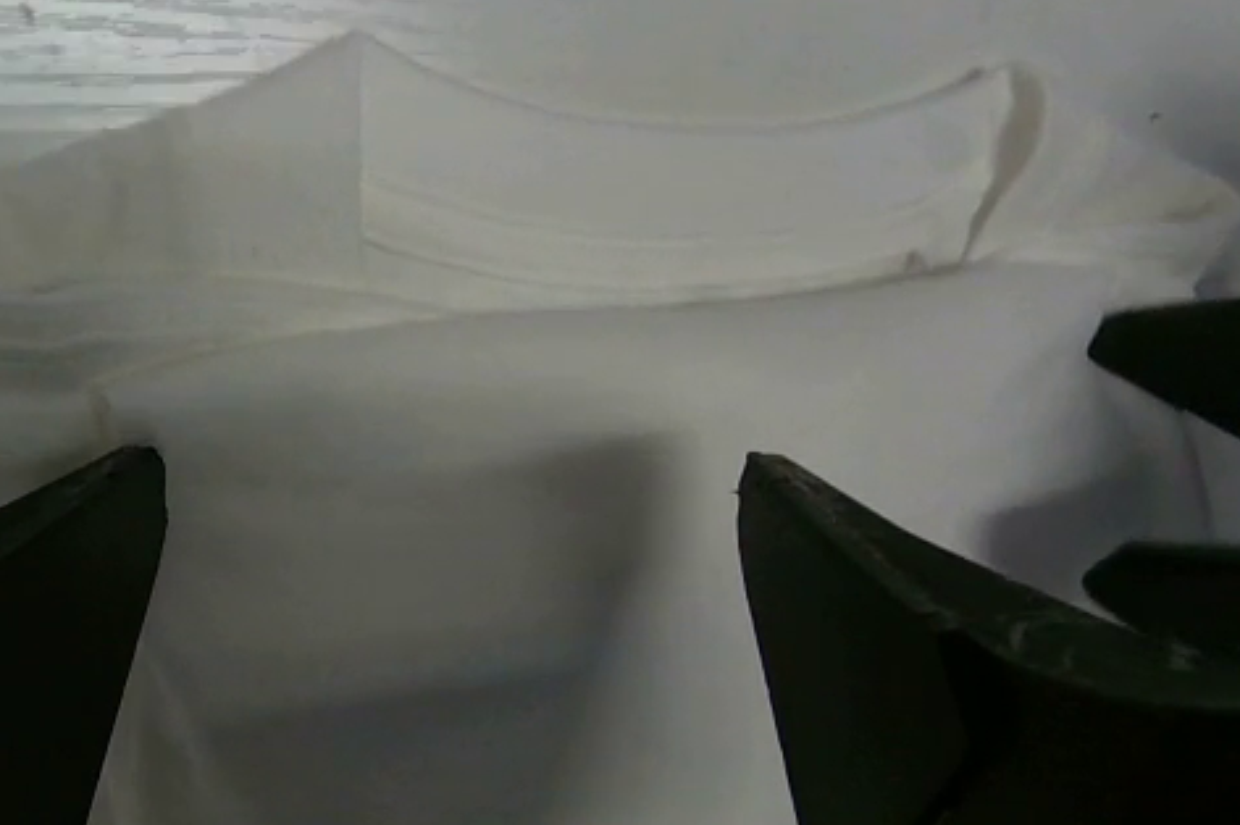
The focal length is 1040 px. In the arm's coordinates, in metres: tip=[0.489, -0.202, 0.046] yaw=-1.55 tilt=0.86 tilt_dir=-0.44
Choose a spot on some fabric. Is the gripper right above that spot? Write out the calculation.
Fabric: pixel (453, 348)
Going straight down, the gripper lands at: (389, 446)
Error right in the image ≈ 0.012 m
Error up in the image ≈ 0.015 m
Image right, in the arm's axes = (cos(yaw), sin(yaw)) = (cos(-1.55), sin(-1.55)) = (0.021, -1.000)
Image up, in the arm's axes = (-sin(yaw), cos(yaw)) = (1.000, 0.021)
Move = error right × image right + error up × image up = 0.012 × (0.021, -1.000) + 0.015 × (1.000, 0.021) = (0.015, -0.012) m
Goal = tip + move = (0.489, -0.202) + (0.015, -0.012) = (0.504, -0.214) m
Length of the move = √(0.015² + (-0.012)²) = 0.019 m
Lined up (within 0.02 m)? 0.019 < 0.02, so yes
